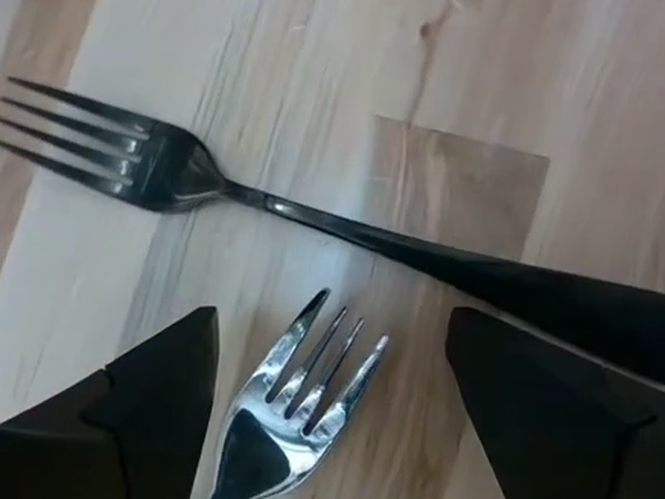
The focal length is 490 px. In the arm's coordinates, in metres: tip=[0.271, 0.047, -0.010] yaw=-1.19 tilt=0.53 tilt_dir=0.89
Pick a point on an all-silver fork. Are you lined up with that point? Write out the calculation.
All-silver fork: at (300, 440)
Where the gripper would land: (335, 329)
Gap right in the image ≈ -0.006 m
Gap up in the image ≈ -0.023 m
Image right, in the arm's axes = (cos(yaw), sin(yaw)) = (cos(-1.19), sin(-1.19)) = (0.372, -0.928)
Image up, in the arm's axes = (-sin(yaw), cos(yaw)) = (0.928, 0.372)
Move = gap right · image right + gap up · image up = -0.006 · (0.372, -0.928) + (-0.023) · (0.928, 0.372) = (-0.024, -0.003) m
Goal = tip + move = (0.271, 0.047) + (-0.024, -0.003) = (0.247, 0.044) m
Length of the move = √((-0.024)² + (-0.003)²) = 0.024 m
Lined up (within 0.02 m)? 0.024 ≥ 0.02, so no
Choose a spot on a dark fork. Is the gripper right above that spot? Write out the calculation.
Dark fork: at (408, 247)
Where the gripper would land: (335, 329)
Gap right in the image ≈ 0.017 m
Gap up in the image ≈ 0.017 m
Image right, in the arm's axes = (cos(yaw), sin(yaw)) = (cos(-1.19), sin(-1.19)) = (0.372, -0.928)
Image up, in the arm's axes = (-sin(yaw), cos(yaw)) = (0.928, 0.372)
Move = gap right · image right + gap up · image up = 0.017 · (0.372, -0.928) + 0.017 · (0.928, 0.372) = (0.022, -0.009) m
Goal = tip + move = (0.271, 0.047) + (0.022, -0.009) = (0.293, 0.038) m
Length of the move = √(0.022² + (-0.009)²) = 0.024 m
Lined up (within 0.02 m)? 0.024 ≥ 0.02, so no
